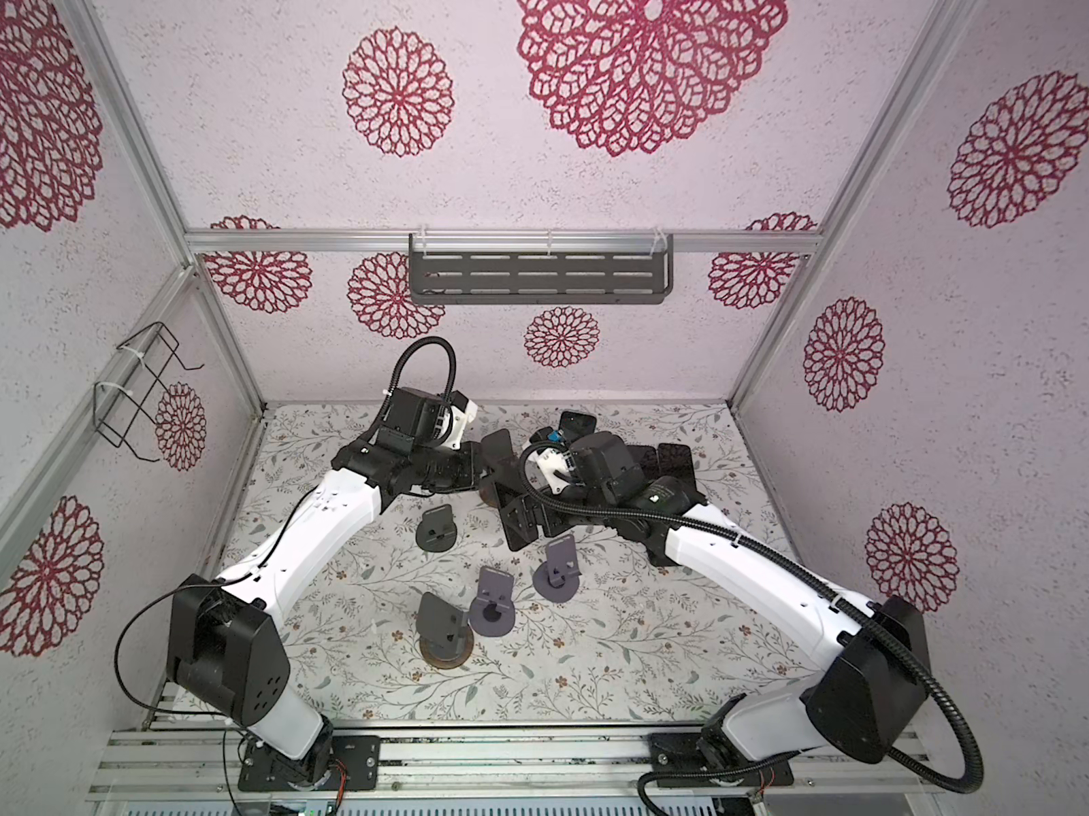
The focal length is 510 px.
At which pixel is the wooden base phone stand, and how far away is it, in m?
(446, 636), 0.808 m
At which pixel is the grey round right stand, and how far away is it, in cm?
(557, 579), 89.2 cm
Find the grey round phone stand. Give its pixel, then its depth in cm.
(493, 614), 88.8 cm
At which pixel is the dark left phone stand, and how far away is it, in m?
(437, 532), 0.961 m
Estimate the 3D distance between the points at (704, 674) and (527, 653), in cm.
29.2
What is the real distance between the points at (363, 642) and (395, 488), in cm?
41.9
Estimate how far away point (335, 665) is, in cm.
84.8
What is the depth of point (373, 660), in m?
0.853
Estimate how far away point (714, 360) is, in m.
1.202
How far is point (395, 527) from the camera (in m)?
1.021
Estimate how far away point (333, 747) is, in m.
0.761
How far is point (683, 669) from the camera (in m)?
0.847
